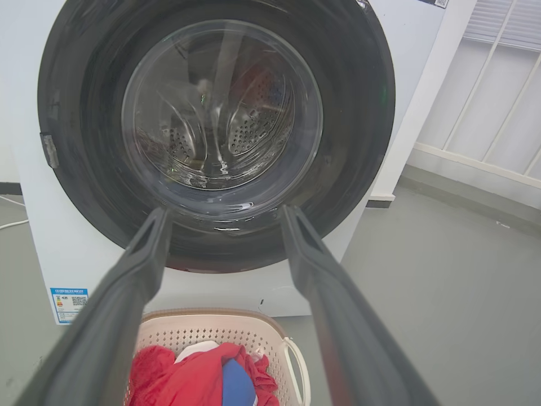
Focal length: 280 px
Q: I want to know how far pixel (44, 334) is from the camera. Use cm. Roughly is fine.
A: approx. 55cm
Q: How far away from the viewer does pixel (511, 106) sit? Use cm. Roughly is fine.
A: approx. 153cm
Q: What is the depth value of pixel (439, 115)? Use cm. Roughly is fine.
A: approx. 173cm
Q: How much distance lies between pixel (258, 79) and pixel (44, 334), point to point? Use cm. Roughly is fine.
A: approx. 68cm
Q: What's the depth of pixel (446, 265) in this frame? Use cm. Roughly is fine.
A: approx. 111cm
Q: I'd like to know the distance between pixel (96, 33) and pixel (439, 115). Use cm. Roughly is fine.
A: approx. 191cm
